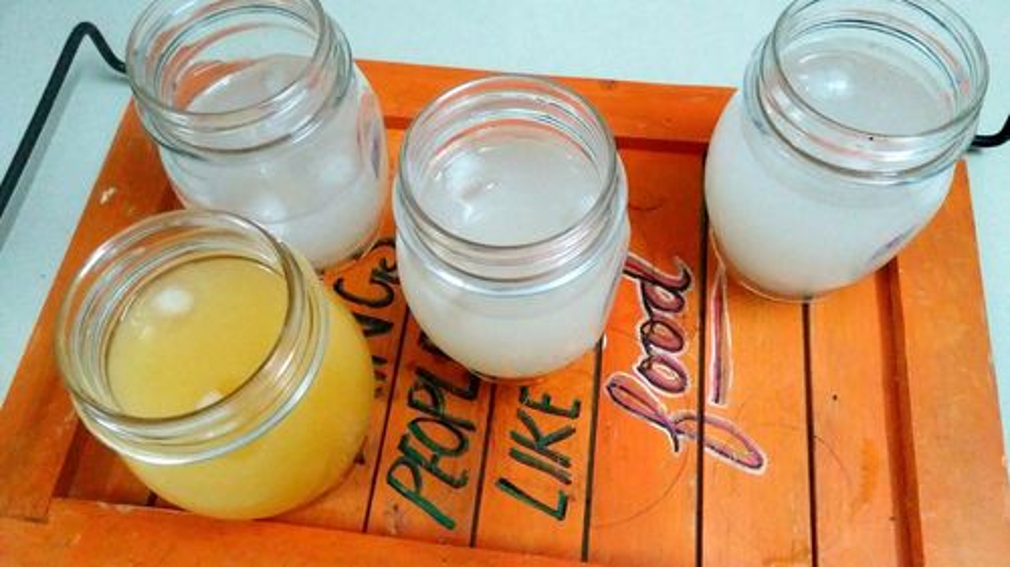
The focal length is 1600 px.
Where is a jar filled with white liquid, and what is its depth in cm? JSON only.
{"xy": [512, 222], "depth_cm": 55.2}
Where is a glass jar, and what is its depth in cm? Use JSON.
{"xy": [215, 366], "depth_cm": 51.6}
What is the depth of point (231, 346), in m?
0.519
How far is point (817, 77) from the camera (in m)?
0.580
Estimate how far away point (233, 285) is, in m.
0.532
